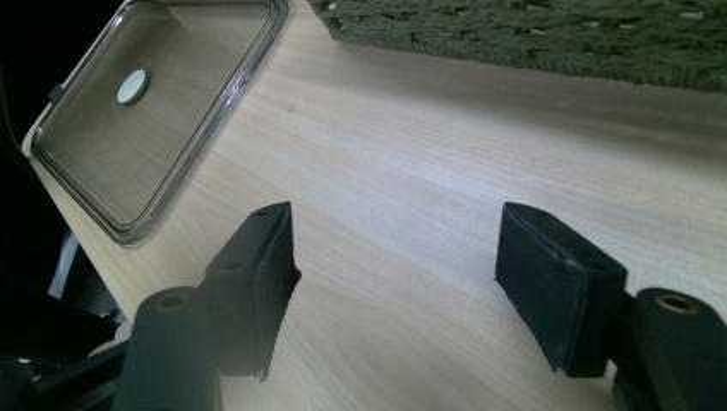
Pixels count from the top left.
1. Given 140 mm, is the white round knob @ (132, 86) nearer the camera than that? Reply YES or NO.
NO
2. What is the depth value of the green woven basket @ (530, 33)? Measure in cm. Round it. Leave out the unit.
13
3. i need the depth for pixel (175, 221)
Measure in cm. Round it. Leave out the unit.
22
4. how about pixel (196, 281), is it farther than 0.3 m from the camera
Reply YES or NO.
NO
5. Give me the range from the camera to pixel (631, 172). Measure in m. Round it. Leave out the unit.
0.12
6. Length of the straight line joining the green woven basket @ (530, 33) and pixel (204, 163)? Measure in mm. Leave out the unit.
192
